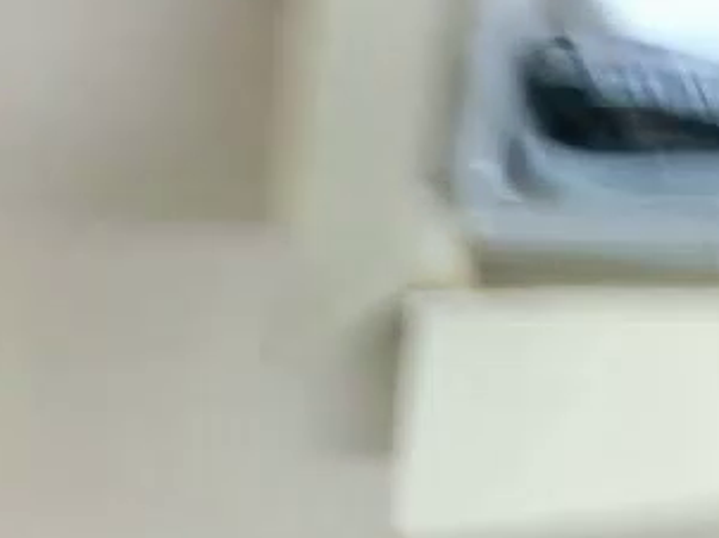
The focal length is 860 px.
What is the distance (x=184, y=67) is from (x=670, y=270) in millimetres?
274

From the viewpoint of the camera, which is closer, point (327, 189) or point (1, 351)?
point (327, 189)

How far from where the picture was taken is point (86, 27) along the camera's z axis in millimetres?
424

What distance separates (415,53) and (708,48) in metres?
0.152

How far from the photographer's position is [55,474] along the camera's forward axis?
1.575 feet

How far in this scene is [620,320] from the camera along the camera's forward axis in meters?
0.427

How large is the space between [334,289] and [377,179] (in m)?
0.053

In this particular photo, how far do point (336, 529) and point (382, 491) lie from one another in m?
0.039

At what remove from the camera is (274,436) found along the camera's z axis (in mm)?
508

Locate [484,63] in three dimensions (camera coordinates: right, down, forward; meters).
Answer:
(0.054, -0.090, 0.368)

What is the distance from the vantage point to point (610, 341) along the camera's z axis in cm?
42.9

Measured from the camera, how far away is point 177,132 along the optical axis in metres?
0.450

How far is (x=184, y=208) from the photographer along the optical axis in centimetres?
46.1

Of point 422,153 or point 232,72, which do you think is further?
point 232,72

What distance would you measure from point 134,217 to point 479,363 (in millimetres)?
199

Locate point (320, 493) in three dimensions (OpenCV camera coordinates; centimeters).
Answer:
(-2.5, 14.0, 52.7)

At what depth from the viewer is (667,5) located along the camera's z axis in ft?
1.257

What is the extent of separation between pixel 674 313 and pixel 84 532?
1.207 ft

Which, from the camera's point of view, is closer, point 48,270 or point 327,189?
point 327,189

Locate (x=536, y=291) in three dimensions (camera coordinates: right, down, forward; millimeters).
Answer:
(85, 10, 411)

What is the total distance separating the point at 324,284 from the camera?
0.385m
